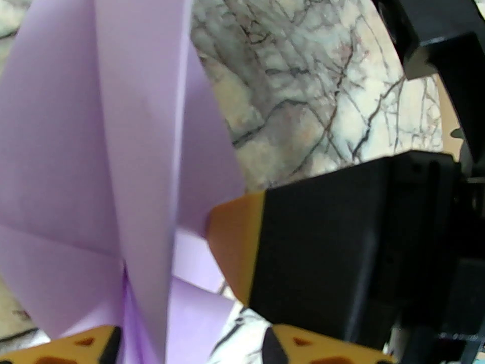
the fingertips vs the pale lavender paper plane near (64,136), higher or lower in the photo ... Lower
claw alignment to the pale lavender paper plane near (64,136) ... Left by 3 cm; up by 5 cm
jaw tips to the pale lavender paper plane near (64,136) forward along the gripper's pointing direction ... 4 cm
